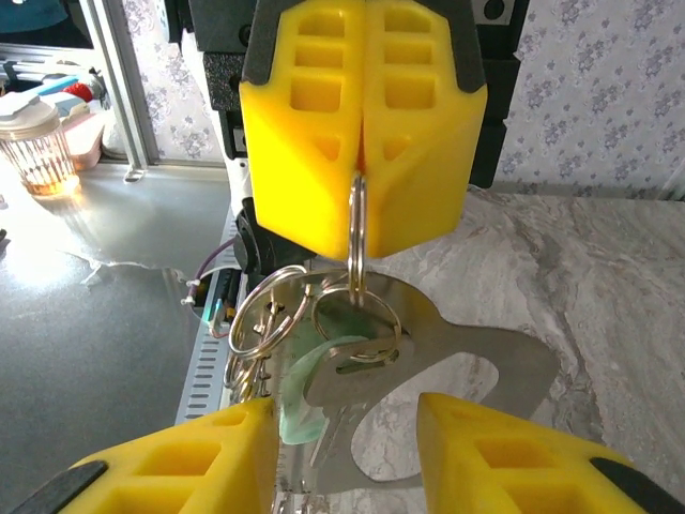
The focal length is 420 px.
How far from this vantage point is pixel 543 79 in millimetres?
674

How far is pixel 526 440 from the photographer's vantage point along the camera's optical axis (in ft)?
0.232

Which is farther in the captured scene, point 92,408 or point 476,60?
point 92,408

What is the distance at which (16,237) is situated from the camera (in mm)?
572

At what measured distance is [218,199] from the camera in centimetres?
67.0

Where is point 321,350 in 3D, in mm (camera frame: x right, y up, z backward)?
(-5, -21, -96)

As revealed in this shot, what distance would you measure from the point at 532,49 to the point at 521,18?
615 mm

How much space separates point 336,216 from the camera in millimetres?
75

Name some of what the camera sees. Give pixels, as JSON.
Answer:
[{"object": "key", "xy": [334, 382]}, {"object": "flat silver plate", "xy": [471, 359]}, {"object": "keyring", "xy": [356, 244]}]

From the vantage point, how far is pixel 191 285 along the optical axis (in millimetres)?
526

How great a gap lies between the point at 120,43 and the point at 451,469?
72.4 cm

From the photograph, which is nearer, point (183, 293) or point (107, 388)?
point (107, 388)

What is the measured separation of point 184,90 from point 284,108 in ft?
2.205

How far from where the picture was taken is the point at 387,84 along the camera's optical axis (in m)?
0.086

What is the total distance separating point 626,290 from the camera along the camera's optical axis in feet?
1.942

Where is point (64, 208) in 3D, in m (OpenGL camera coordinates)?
(-0.422, 0.074, -0.625)

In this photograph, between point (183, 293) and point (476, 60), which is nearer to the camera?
point (476, 60)

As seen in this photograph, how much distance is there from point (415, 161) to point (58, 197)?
0.731m
